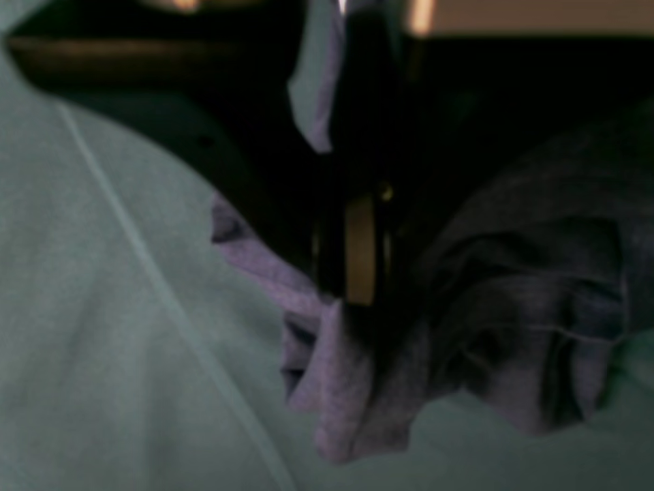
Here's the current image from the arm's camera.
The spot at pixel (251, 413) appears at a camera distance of 0.230 m.
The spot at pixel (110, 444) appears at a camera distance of 0.233 m.
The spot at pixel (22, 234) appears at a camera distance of 0.195 m.
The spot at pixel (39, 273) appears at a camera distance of 0.201 m.
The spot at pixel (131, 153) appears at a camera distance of 0.186 m.
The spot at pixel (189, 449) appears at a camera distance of 0.236 m.
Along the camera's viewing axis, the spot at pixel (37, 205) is 0.191 m out.
